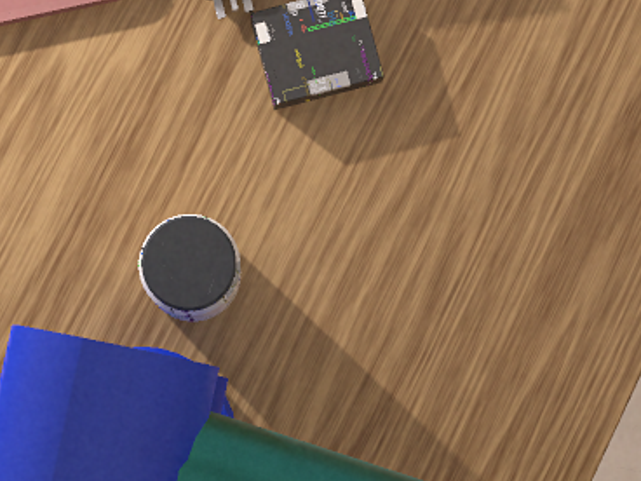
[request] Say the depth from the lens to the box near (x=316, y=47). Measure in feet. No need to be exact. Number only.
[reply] 5
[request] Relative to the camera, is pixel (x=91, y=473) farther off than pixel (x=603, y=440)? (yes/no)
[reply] no
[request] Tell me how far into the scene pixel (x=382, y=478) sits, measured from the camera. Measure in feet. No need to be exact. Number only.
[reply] 3
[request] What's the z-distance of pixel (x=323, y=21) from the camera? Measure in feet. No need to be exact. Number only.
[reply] 5
